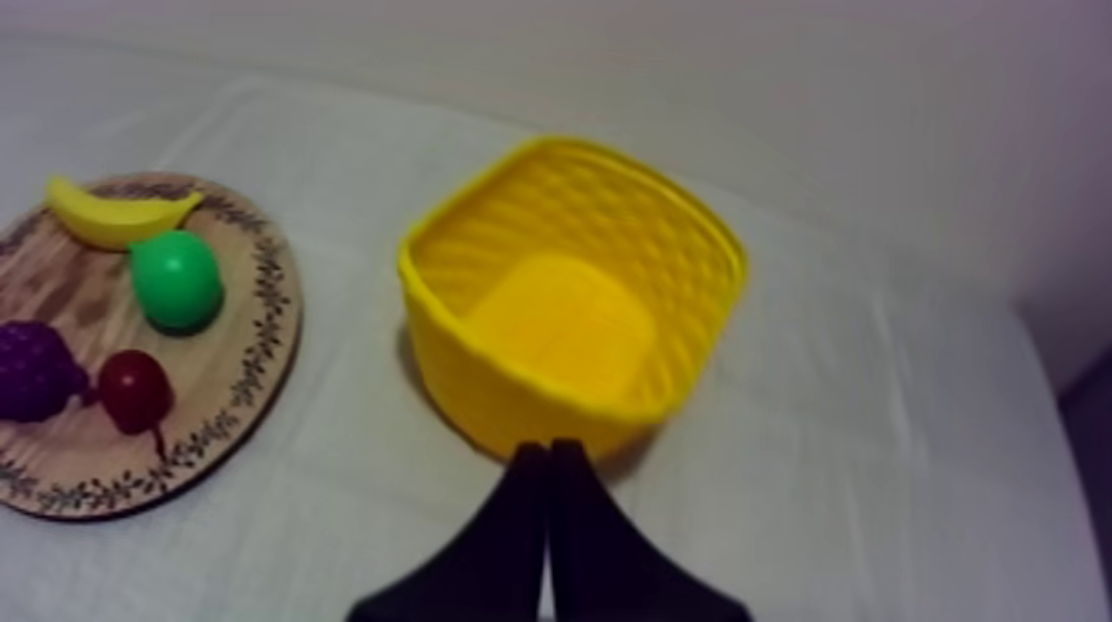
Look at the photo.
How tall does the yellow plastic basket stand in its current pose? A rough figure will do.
108 mm.
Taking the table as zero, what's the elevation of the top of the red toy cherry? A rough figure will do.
46 mm.
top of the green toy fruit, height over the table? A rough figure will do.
59 mm.
